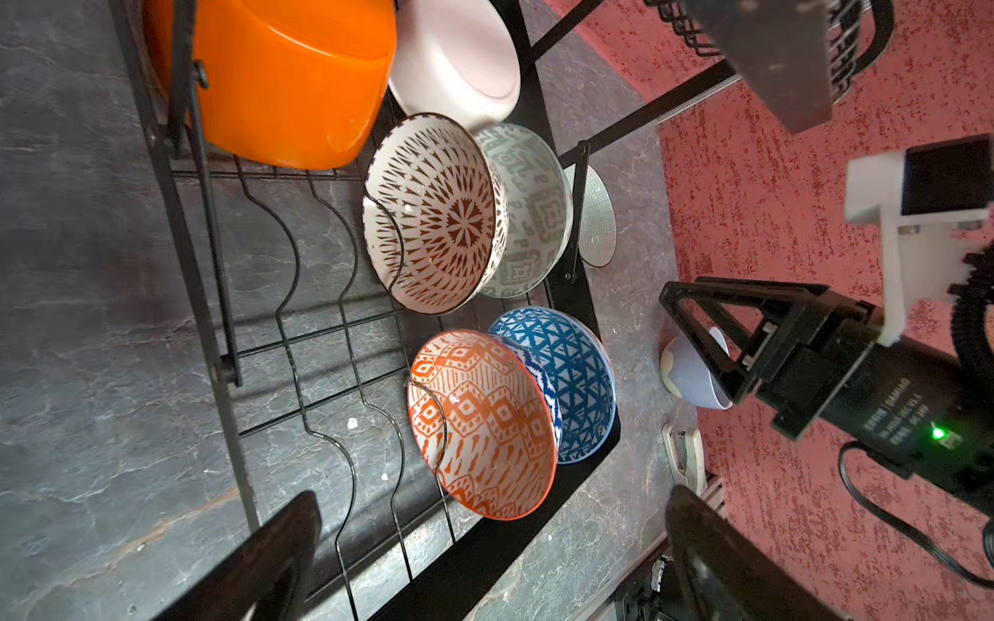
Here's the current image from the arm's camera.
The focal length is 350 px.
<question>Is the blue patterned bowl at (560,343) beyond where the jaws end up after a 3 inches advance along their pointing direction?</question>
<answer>yes</answer>
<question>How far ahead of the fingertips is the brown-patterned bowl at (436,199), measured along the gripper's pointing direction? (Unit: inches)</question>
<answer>8.1 inches</answer>
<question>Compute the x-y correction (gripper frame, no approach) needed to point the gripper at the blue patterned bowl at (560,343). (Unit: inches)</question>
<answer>right: 2.1 inches, down: 1.9 inches</answer>
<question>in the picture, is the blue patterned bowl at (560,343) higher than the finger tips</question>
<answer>yes</answer>
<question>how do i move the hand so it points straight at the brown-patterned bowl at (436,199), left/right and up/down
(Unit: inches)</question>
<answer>left: 1.5 inches, up: 1.5 inches</answer>
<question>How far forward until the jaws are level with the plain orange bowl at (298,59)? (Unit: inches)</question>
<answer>4.7 inches</answer>
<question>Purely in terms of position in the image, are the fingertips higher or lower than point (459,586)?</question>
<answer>higher</answer>
